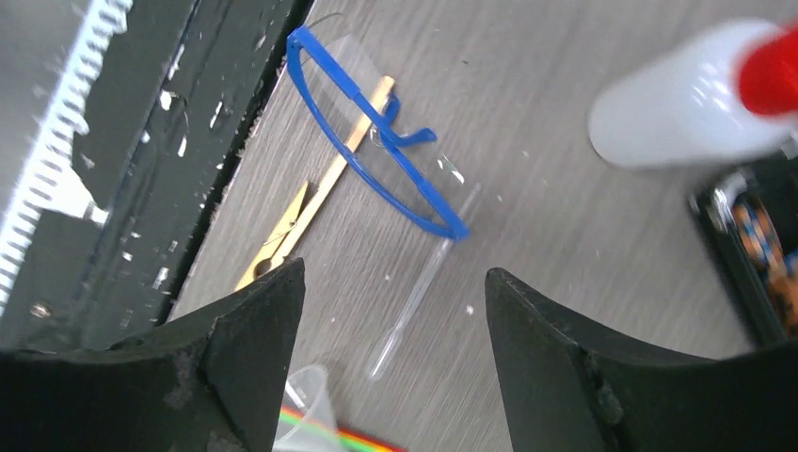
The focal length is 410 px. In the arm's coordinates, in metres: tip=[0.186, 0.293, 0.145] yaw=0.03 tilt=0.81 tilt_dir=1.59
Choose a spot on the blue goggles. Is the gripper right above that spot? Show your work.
Blue goggles: pixel (376, 161)
Spot straight below the gripper: (395, 238)
Gap right in the image: about -0.012 m
Gap up in the image: about 0.053 m
Image right, in the arm's axes = (cos(yaw), sin(yaw)) = (cos(0.03), sin(0.03)) = (1.000, 0.030)
Image up, in the arm's axes = (-sin(yaw), cos(yaw)) = (-0.030, 1.000)
Move = gap right * image right + gap up * image up = -0.012 * (1.000, 0.030) + 0.053 * (-0.030, 1.000) = (-0.014, 0.053) m
Target = tip + move = (0.186, 0.293) + (-0.014, 0.053) = (0.172, 0.346) m
Distance to move = sqrt((-0.014)^2 + 0.053^2) = 0.055 m
Lined up (within 0.02 m)? 0.055 >= 0.02, so no
